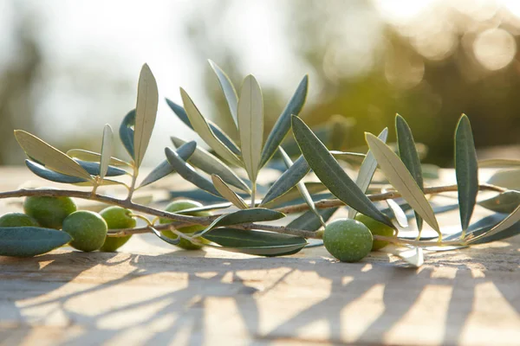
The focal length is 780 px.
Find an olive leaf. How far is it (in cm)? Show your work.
Location: (465, 170)
Opposite edges: (464, 114), (466, 228)
Apparent size = sqrt((466 - 464)^2 + (228 - 114)^2) = 114 px
True size ≈ 5.2 cm
Distance from the camera = focal length * true size / apparent size = 780 * 5.2 / 114 = 35.6 cm
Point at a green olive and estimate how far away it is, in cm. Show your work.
Location: (347, 240)
Opposite edges: (324, 232), (371, 248)
Apparent size = sqrt((371 - 324)^2 + (248 - 232)^2) = 50 px
True size ≈ 2.2 cm
Distance from the camera = focal length * true size / apparent size = 780 * 2.2 / 50 = 34.3 cm
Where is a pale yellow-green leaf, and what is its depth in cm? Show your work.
Location: (250, 125)
Opposite edges: (250, 74), (253, 182)
Apparent size = sqrt((253 - 250)^2 + (182 - 74)^2) = 108 px
True size ≈ 4.8 cm
Distance from the camera = focal length * true size / apparent size = 780 * 4.8 / 108 = 34.7 cm
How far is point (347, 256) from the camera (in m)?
0.351
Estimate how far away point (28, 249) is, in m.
0.337
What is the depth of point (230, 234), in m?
0.350
